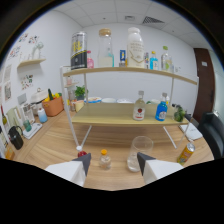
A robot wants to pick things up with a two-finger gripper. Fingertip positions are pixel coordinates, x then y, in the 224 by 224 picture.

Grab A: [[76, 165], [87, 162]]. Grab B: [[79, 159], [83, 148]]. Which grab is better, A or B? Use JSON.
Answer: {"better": "B", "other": "misses"}

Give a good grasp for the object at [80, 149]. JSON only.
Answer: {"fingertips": [[75, 155], [86, 151]]}

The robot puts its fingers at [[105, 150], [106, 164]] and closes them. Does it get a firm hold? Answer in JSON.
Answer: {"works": true}

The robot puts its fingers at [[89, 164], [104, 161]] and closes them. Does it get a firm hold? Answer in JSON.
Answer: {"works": false, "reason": "finger_hits_object"}

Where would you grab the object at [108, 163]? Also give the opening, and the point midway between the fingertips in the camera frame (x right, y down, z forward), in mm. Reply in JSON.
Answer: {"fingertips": [[95, 157], [115, 157]], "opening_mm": 64, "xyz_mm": [-23, 145, 256]}

